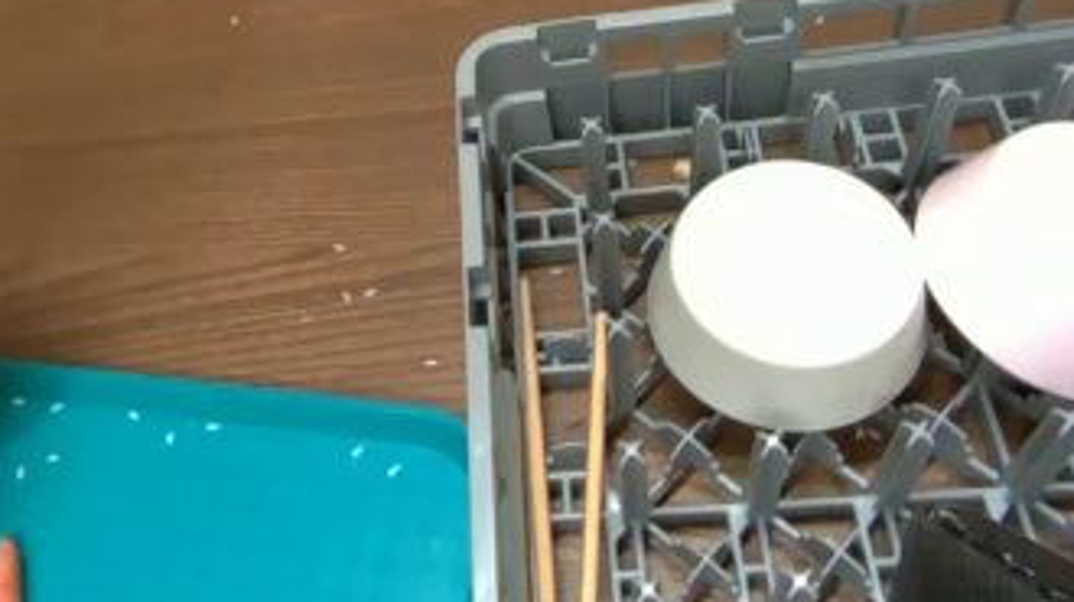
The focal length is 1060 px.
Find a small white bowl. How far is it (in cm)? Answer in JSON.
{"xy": [789, 278], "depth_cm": 42.7}
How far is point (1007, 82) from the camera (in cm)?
53.2
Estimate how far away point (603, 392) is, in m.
0.483
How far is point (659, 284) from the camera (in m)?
0.465
